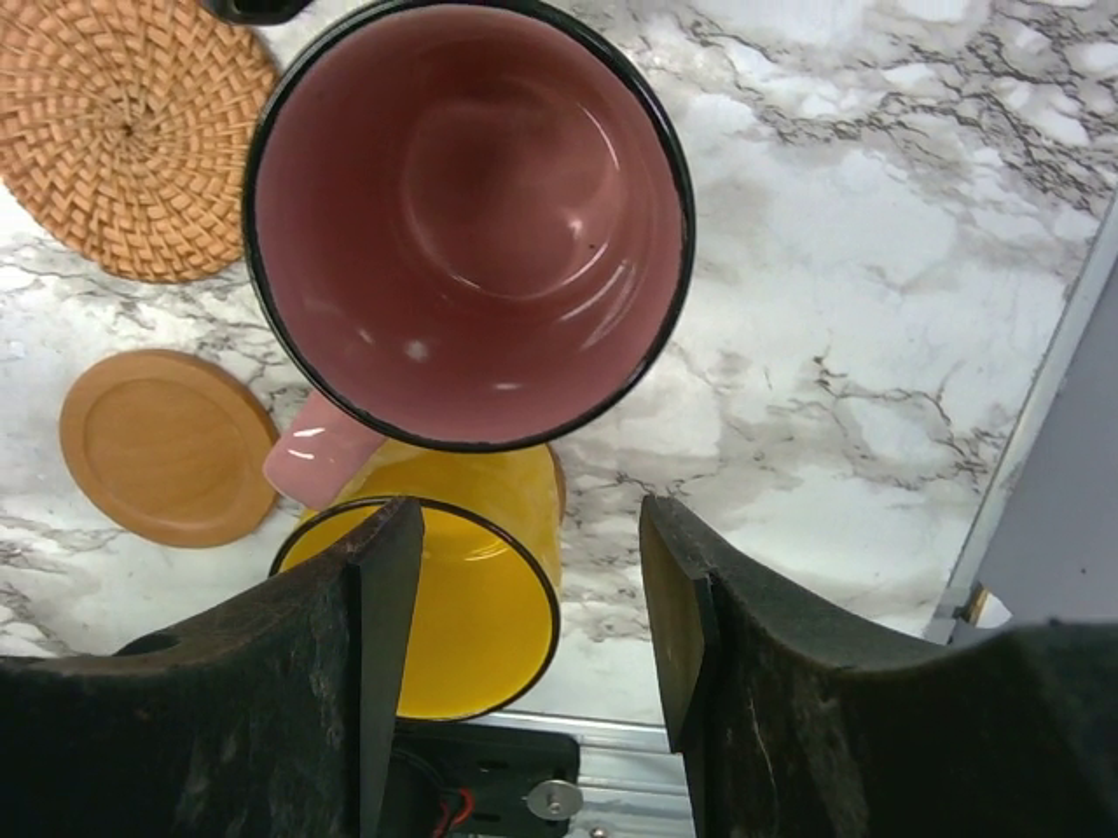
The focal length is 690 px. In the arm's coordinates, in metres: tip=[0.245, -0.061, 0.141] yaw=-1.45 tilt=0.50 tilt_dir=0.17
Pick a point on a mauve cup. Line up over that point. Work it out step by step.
Mauve cup: at (472, 201)
Spot straight below the gripper: (547, 347)
Error right in the image ≈ -0.024 m
Error up in the image ≈ 0.055 m
Image right, in the arm's axes = (cos(yaw), sin(yaw)) = (cos(-1.45), sin(-1.45)) = (0.121, -0.993)
Image up, in the arm's axes = (-sin(yaw), cos(yaw)) = (0.993, 0.121)
Move = error right × image right + error up × image up = -0.024 × (0.121, -0.993) + 0.055 × (0.993, 0.121) = (0.052, 0.030) m
Target = tip + move = (0.245, -0.061) + (0.052, 0.030) = (0.297, -0.031) m
Length of the move = √(0.052² + 0.030²) = 0.060 m
Already lined up (within 0.02 m)? 0.060 ≥ 0.02, so no
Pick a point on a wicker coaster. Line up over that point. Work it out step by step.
Wicker coaster: at (130, 96)
Spot straight below the gripper: (547, 347)
Error right in the image ≈ -0.139 m
Error up in the image ≈ 0.089 m
Image right, in the arm's axes = (cos(yaw), sin(yaw)) = (cos(-1.45), sin(-1.45)) = (0.121, -0.993)
Image up, in the arm's axes = (-sin(yaw), cos(yaw)) = (0.993, 0.121)
Move = error right × image right + error up × image up = -0.139 × (0.121, -0.993) + 0.089 × (0.993, 0.121) = (0.072, 0.149) m
Target = tip + move = (0.245, -0.061) + (0.072, 0.149) = (0.317, 0.088) m
Length of the move = √(0.072² + 0.149²) = 0.165 m
Already lined up (within 0.02 m)? 0.165 ≥ 0.02, so no
